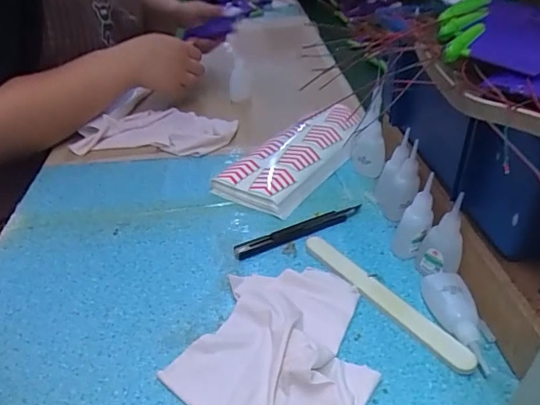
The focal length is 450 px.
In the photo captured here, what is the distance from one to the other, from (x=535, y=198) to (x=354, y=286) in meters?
0.156

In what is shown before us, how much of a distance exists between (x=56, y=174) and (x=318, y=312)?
0.374m

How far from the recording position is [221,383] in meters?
0.318

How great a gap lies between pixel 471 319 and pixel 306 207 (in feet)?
0.646

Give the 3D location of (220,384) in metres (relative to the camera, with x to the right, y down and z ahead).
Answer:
(-0.035, 0.130, 0.317)

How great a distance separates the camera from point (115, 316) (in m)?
0.371

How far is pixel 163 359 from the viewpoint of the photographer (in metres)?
0.338

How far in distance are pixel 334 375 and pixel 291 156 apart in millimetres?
268

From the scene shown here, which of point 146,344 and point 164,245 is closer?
point 146,344

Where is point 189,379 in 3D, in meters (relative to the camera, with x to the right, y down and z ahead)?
(-0.058, 0.127, 0.321)

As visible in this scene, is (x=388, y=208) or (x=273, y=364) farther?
(x=388, y=208)

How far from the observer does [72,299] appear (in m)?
0.387

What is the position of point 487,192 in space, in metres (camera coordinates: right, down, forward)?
(0.165, -0.008, 0.336)

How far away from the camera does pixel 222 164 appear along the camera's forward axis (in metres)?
0.553

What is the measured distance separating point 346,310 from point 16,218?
1.169 feet

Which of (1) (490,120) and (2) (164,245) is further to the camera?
(2) (164,245)

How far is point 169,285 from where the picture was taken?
1.304 feet

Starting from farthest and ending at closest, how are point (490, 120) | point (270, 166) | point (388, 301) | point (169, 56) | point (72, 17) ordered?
point (169, 56) > point (72, 17) > point (270, 166) > point (388, 301) > point (490, 120)

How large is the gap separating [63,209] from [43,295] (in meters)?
0.122

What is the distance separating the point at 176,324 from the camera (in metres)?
0.363

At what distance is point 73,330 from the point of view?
1.176 ft

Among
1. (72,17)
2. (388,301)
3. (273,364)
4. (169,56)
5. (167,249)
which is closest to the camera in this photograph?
(273,364)

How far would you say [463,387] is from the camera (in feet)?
1.035
